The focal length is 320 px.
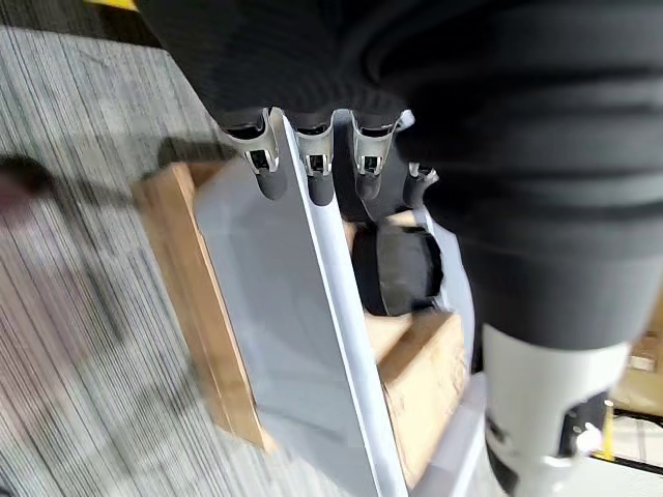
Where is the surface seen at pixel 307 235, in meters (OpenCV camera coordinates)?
(-0.030, -0.030, 0.305)

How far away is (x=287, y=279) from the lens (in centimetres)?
35.3

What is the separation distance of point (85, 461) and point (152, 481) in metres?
0.14

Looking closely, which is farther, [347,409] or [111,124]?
[111,124]

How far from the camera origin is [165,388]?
0.66 m

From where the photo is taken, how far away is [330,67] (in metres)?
0.07

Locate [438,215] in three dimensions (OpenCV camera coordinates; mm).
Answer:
(21, -11, 68)

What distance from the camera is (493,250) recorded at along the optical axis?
60 millimetres

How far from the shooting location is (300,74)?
0.07m

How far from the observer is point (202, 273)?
0.50 metres

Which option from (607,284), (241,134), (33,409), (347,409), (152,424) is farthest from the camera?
(152,424)

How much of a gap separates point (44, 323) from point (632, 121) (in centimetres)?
71.5

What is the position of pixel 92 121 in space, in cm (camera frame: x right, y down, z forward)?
(-44.1, -26.1, 58.1)

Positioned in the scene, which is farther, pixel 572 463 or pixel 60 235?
pixel 60 235

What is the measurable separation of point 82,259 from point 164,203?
19.2cm

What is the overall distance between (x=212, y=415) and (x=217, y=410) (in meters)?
0.05

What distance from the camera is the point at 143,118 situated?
644 millimetres

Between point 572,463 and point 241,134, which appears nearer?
point 572,463

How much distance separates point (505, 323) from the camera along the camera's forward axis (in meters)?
0.07

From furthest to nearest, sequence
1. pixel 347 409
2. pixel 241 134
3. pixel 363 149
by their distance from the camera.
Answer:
pixel 347 409 > pixel 363 149 > pixel 241 134

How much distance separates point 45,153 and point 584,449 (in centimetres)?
74.0

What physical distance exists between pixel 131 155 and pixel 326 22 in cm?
71.7

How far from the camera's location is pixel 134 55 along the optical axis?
63.2 cm
